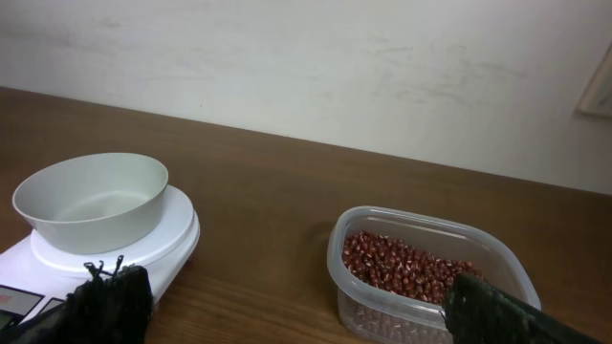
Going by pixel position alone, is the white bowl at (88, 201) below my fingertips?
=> no
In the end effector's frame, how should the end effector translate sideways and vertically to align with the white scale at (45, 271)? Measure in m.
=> left 0.224 metres, down 0.119 metres
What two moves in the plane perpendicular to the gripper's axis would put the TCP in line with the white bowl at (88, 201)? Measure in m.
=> left 0.227 metres, down 0.092 metres
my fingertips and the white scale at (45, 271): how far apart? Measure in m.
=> 0.286 metres
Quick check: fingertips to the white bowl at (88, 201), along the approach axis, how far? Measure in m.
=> 0.207 metres
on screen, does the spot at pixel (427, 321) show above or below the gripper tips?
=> below
